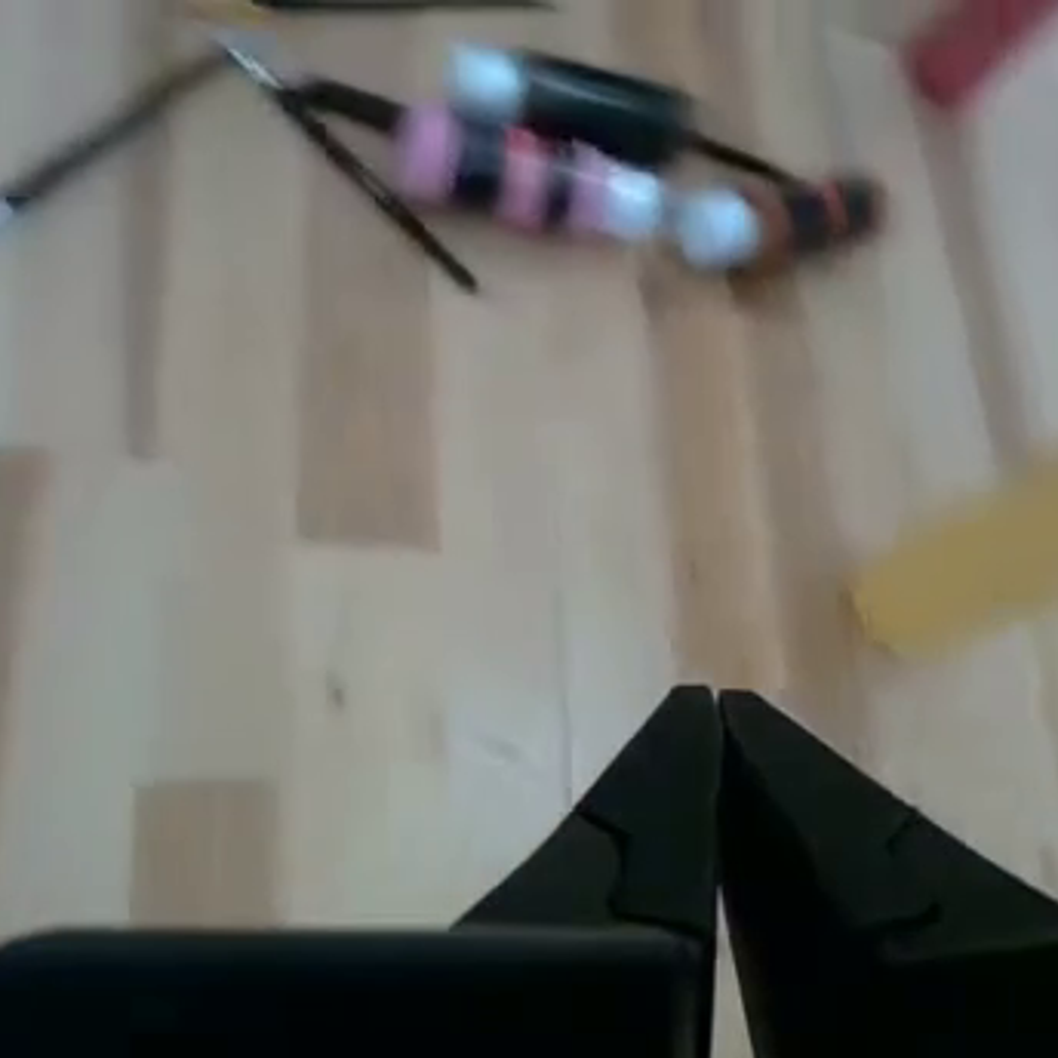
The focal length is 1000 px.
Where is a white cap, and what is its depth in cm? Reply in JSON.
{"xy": [721, 235], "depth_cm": 40.5}
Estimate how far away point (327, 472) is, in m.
0.332
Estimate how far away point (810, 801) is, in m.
0.078
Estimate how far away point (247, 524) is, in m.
0.316
